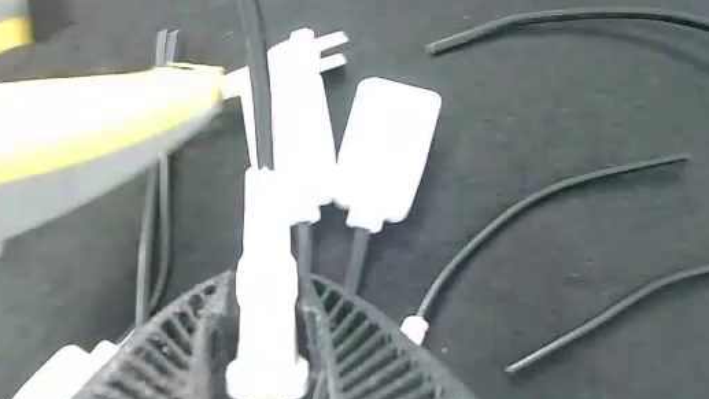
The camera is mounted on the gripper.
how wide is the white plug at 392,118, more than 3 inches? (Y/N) N
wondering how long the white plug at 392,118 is about 2.2 inches
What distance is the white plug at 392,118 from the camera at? about 9.0 inches
